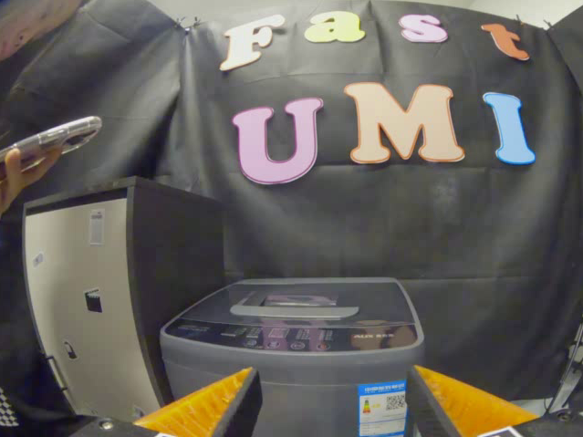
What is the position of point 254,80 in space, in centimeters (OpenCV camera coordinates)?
(-14.8, -55.5, 94.5)

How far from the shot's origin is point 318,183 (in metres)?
0.854

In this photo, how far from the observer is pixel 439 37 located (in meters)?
0.786

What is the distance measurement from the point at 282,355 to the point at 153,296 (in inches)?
9.60

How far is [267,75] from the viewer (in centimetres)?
93.2

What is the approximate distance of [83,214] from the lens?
1.359 ft

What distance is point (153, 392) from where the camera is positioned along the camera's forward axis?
368 mm

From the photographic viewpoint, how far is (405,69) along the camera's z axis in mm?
800

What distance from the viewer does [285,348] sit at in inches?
12.49

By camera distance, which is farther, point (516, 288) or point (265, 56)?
point (265, 56)

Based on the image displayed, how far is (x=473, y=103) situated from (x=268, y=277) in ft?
2.964

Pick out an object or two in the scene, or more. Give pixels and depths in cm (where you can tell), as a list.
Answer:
- small grey top-loading washing machine (304, 386): 28.3 cm
- pale side panel (102, 296): 39.9 cm
- phone (30, 150)

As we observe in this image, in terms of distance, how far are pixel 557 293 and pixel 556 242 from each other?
19.8 cm

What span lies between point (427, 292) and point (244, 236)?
0.585m

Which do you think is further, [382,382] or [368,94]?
[368,94]

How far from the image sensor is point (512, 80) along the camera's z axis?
0.725 metres

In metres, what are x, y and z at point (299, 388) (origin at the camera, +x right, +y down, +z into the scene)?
(0.002, 0.215, 0.284)
